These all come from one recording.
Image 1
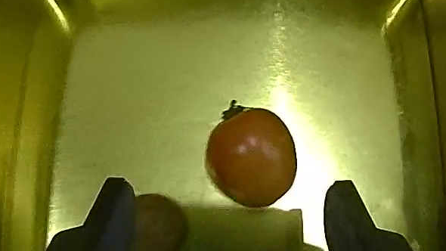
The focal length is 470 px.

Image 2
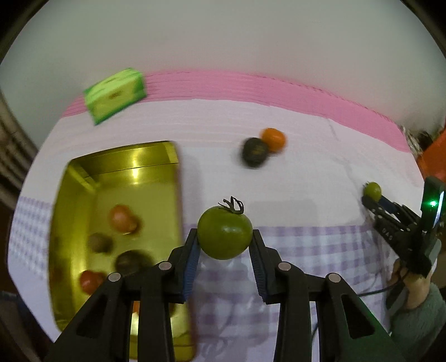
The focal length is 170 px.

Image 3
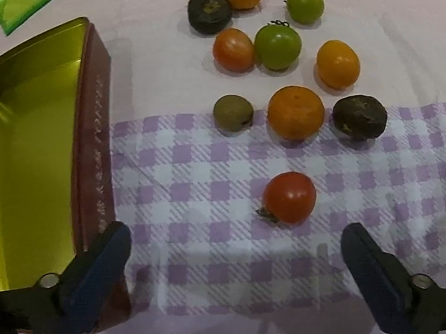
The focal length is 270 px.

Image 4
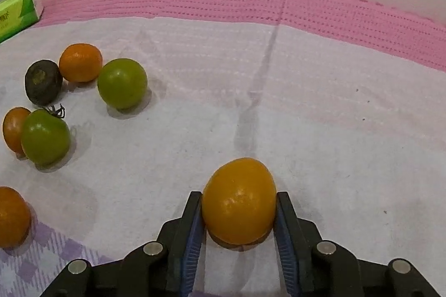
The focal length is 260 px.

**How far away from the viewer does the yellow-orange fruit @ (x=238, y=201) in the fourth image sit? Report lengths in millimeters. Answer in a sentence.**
The distance between the lens and the yellow-orange fruit @ (x=238, y=201) in the fourth image is 99mm.

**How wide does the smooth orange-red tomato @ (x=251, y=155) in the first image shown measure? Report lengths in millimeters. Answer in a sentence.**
The estimated width of the smooth orange-red tomato @ (x=251, y=155) in the first image shown is 33mm.

